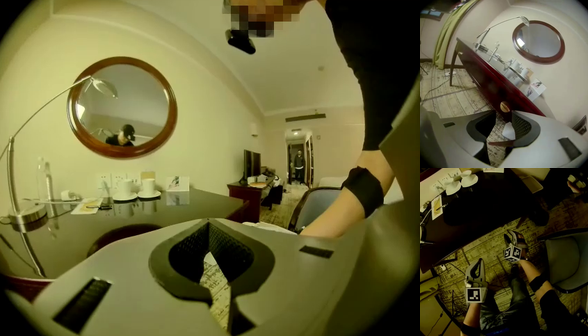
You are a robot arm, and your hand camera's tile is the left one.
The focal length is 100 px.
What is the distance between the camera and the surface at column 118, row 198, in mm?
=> Somewhere near 442 mm.
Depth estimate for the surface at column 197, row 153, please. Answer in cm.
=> Somewhere near 102 cm.
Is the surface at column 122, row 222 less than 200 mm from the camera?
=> No
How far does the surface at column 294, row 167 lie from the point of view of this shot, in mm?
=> 3972 mm, roughly.
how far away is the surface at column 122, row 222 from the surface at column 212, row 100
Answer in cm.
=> It's about 143 cm.
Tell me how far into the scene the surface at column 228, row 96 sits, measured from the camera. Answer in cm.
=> Its depth is about 147 cm.
